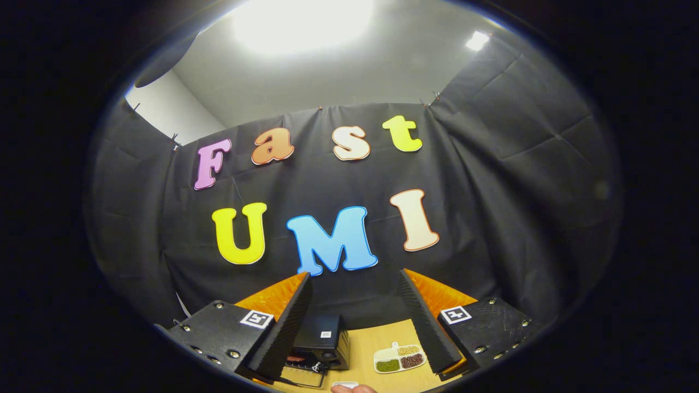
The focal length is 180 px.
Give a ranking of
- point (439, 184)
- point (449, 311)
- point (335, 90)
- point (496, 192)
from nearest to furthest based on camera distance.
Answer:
point (449, 311) → point (496, 192) → point (439, 184) → point (335, 90)

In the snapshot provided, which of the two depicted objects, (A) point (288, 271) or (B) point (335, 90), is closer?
(A) point (288, 271)

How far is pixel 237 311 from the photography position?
61mm

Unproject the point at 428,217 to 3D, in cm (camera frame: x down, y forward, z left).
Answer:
(8.9, 72.6, -34.9)

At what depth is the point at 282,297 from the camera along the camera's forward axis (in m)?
0.098

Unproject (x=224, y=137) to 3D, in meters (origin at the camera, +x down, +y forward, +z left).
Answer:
(-0.434, 0.793, 0.767)

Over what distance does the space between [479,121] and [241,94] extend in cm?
213.7

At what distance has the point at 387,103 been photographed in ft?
3.239

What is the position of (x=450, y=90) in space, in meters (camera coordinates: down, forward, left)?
(-0.768, 0.742, -0.618)

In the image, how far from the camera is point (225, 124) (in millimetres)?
1666

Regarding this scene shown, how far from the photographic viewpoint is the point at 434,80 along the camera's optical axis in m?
1.210

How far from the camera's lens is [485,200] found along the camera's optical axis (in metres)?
0.643

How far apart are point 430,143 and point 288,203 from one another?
834 millimetres

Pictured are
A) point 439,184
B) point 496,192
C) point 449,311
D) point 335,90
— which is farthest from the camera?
point 335,90

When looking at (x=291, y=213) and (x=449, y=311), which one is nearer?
(x=449, y=311)

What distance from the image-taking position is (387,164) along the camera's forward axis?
2.669 ft

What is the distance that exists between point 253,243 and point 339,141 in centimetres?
67.7

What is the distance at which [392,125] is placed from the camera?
35.74 inches

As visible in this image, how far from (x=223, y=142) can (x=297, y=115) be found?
0.488 meters

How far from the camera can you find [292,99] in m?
1.540

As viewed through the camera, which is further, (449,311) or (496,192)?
(496,192)

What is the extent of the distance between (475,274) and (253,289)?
103.0cm

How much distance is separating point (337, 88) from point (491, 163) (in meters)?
1.593
